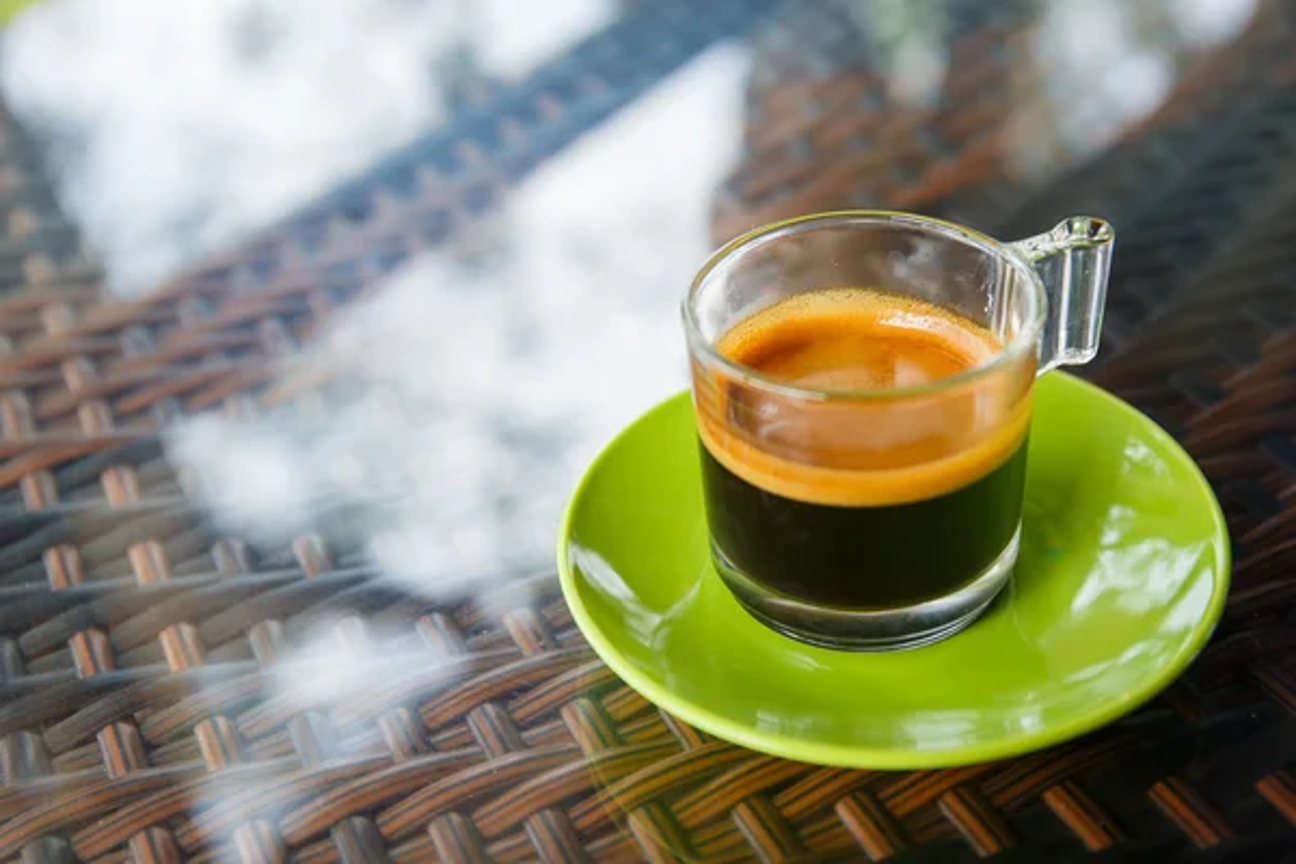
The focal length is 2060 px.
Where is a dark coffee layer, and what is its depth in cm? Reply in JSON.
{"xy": [862, 541], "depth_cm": 35.9}
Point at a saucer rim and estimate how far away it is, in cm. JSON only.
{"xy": [908, 754], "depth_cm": 33.6}
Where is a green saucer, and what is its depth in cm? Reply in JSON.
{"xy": [953, 692], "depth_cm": 35.3}
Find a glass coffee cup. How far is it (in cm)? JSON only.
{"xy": [878, 415], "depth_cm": 34.4}
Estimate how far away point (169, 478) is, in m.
0.43
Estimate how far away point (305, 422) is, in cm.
44.4
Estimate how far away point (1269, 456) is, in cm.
40.3
